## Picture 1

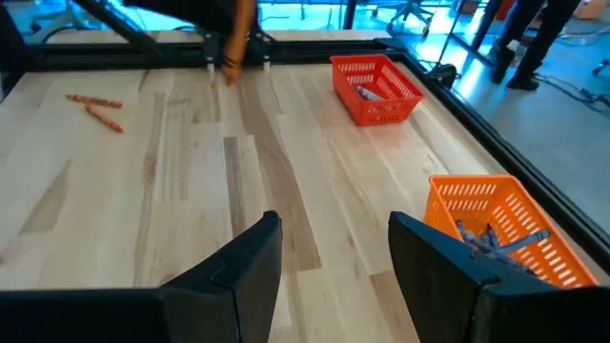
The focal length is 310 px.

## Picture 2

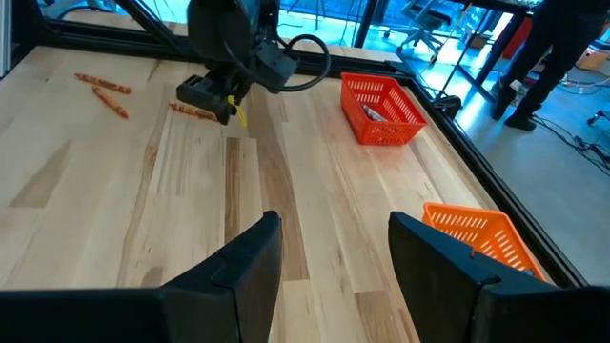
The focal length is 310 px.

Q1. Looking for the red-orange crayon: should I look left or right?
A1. Left.

